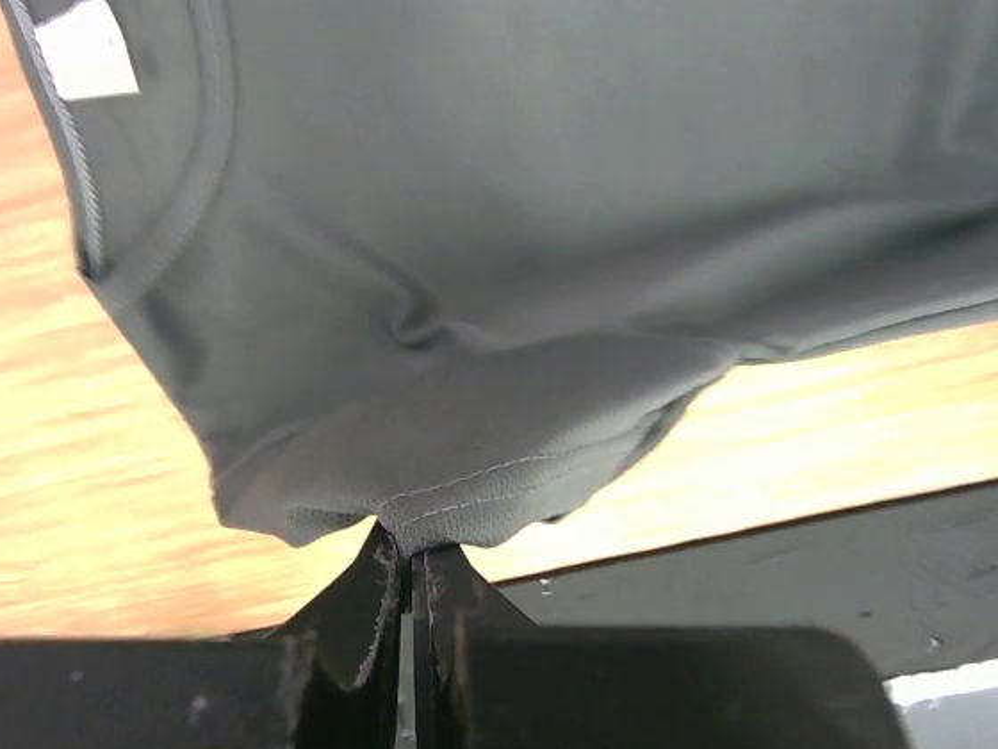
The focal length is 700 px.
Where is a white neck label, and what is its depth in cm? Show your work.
Pixel: (86, 47)
Opposite edges: (48, 70), (124, 41)
Size in pixels = √((124 − 48)² + (70 − 41)²) = 81 px
True size ≈ 2.7 cm
Depth = focal length × true size / size in pixels = 700 × 2.7 / 81 = 23.3 cm
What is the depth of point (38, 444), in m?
0.291
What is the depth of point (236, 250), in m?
0.254
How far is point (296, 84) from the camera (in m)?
0.232
